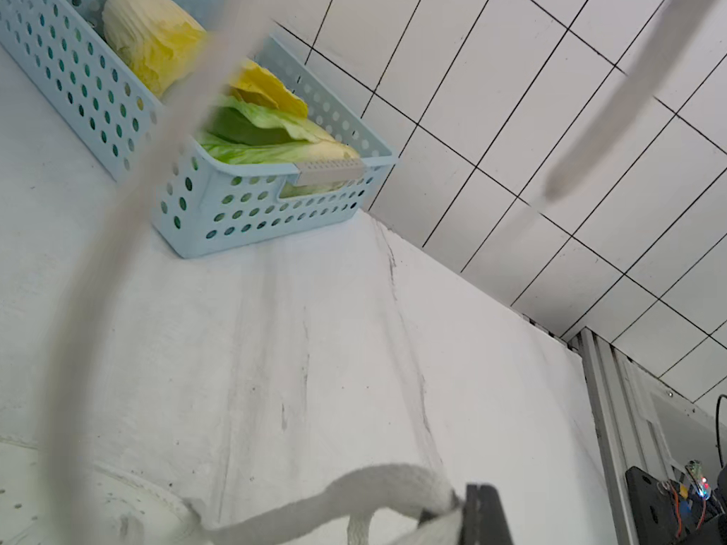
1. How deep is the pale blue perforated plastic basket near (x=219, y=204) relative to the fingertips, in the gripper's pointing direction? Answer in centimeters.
Roughly 22.5 centimeters
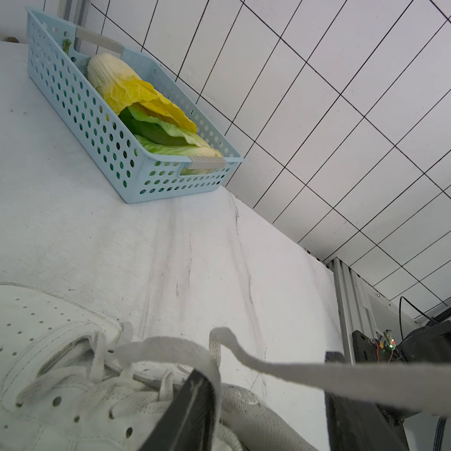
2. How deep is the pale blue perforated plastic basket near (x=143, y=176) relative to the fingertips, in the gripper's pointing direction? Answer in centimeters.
Roughly 22.9 centimeters
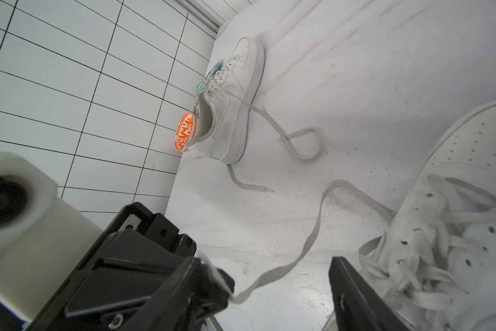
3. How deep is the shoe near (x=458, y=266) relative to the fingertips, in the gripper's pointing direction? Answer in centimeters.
Roughly 1.7 centimeters
